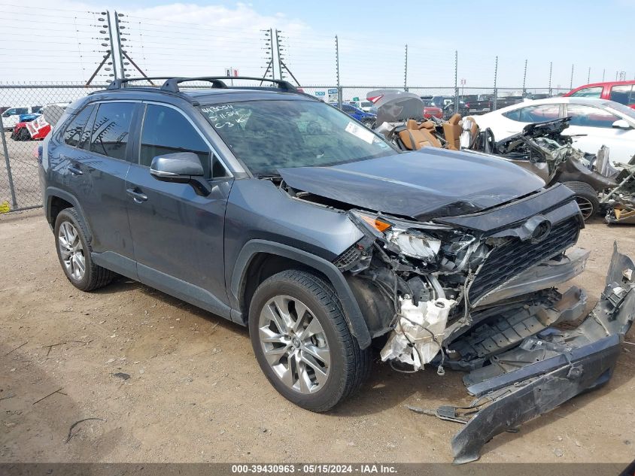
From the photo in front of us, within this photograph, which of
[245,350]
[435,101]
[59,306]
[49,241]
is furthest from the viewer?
[435,101]

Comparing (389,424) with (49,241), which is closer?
(389,424)

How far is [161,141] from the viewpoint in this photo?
391 cm

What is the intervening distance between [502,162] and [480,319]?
139 centimetres

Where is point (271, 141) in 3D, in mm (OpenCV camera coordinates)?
(-325, -687, 3699)

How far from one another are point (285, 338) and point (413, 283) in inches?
34.9

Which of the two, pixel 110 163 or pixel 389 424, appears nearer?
pixel 389 424

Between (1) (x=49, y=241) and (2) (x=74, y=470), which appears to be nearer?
(2) (x=74, y=470)

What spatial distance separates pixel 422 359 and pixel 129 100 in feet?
10.5

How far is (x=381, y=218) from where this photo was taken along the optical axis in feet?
9.22

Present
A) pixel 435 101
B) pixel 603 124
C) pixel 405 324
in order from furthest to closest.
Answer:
pixel 435 101 > pixel 603 124 > pixel 405 324

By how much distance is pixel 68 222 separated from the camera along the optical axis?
16.4 ft

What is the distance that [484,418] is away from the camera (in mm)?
2579

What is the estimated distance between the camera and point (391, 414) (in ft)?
10.3

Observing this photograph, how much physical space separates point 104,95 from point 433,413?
388cm

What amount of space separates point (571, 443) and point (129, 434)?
2.50m

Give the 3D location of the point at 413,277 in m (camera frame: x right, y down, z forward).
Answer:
(0.52, 0.21, 2.82)

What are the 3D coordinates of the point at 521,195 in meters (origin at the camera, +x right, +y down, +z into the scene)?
(1.27, -0.27, 3.23)

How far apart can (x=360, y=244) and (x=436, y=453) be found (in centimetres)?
120

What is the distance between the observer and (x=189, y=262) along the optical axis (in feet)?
12.0

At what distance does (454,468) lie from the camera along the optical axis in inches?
105

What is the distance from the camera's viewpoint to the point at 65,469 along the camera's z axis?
2.80 metres

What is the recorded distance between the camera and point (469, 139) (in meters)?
8.14
